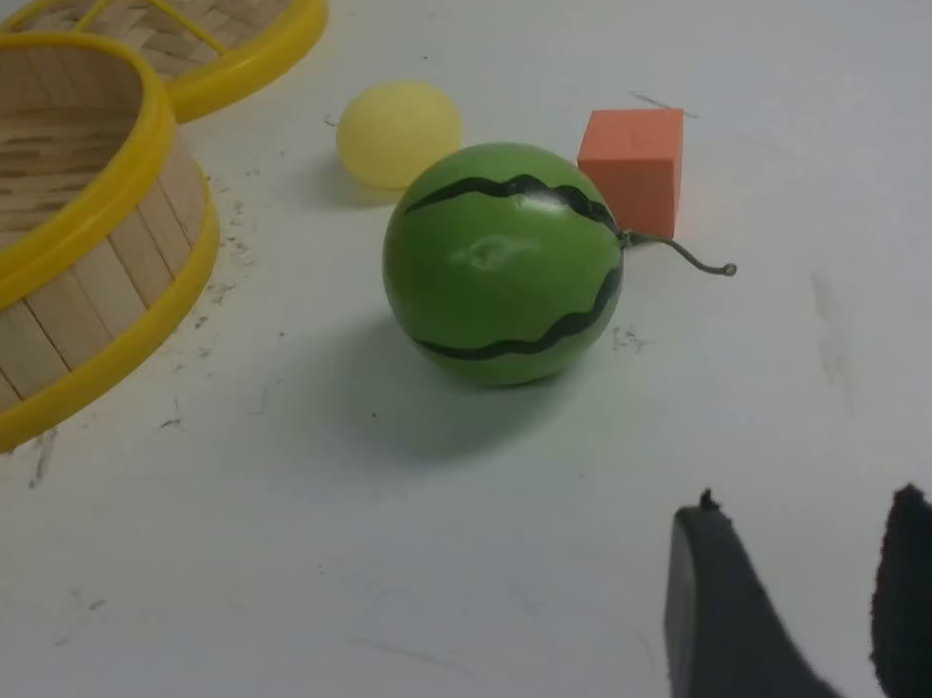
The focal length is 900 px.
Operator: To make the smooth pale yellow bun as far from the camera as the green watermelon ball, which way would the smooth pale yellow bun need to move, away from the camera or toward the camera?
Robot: toward the camera
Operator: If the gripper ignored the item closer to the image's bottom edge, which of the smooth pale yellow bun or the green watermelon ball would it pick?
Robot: the smooth pale yellow bun
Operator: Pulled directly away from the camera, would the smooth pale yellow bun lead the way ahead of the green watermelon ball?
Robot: yes
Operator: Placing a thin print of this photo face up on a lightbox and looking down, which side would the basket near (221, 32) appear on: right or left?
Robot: left
